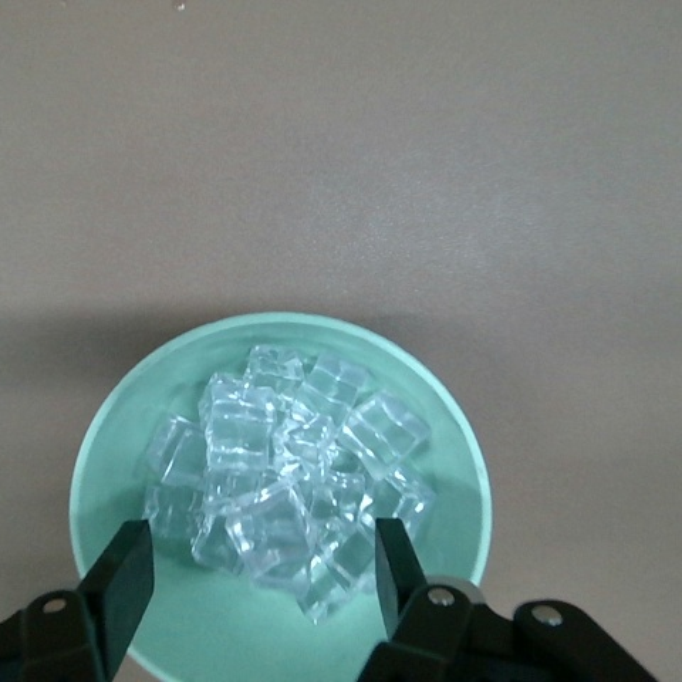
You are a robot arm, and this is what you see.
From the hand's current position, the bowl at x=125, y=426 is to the left.
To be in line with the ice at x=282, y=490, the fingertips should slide 0.5cm right.
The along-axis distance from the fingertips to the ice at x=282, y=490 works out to 4.0cm.
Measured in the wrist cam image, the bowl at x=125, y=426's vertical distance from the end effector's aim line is 2.8cm up.
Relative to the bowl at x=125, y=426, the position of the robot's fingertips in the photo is lower.
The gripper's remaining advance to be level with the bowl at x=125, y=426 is 3.0cm.
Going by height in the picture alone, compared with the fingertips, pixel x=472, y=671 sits lower.
